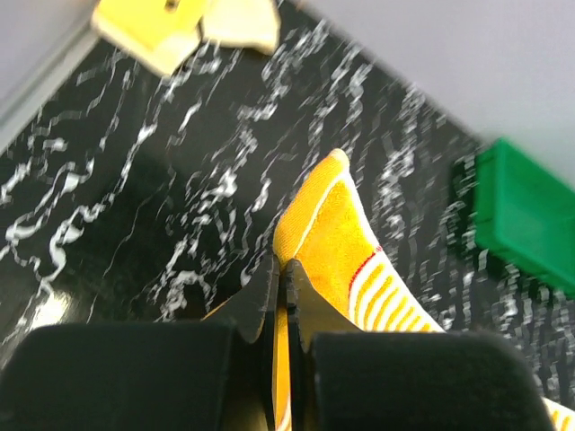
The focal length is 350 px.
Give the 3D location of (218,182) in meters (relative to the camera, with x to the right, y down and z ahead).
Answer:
(-0.096, -0.050, 0.483)

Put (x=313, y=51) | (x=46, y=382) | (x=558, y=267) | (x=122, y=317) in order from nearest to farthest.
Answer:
(x=46, y=382)
(x=122, y=317)
(x=313, y=51)
(x=558, y=267)

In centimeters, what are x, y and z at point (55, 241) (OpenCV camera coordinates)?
(-25.5, 2.5, 37.9)

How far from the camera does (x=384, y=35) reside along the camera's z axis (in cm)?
66.3

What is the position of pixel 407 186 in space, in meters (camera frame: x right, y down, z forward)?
(0.220, -0.061, 0.649)

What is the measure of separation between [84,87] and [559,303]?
3.220 feet

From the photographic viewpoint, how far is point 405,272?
0.590 meters

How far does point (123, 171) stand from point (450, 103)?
2.176 ft

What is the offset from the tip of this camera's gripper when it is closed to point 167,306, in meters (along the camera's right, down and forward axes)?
(-0.141, 0.085, 0.263)

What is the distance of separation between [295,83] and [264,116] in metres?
0.096

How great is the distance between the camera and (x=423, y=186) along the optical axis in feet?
2.193

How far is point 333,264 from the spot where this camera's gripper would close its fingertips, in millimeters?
26

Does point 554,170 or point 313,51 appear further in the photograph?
point 554,170

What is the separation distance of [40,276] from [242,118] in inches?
12.94

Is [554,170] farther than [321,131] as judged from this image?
Yes

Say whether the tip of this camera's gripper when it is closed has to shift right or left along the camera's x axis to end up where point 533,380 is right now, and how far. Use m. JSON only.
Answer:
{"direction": "right", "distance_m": 0.024}

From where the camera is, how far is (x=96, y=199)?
0.408m

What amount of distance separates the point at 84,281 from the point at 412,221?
0.517 metres

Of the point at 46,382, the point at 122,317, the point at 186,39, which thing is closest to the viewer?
the point at 46,382

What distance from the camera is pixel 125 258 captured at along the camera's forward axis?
1.332ft

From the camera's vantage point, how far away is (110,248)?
1.318 ft

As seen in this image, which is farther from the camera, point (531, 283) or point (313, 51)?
point (531, 283)

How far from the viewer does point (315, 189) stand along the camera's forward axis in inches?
5.79

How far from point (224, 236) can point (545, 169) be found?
75.3 centimetres

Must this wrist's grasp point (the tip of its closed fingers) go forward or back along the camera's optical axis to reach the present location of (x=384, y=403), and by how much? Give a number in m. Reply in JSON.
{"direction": "back", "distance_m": 0.112}

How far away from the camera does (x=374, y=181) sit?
613 millimetres

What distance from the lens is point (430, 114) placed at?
740 mm
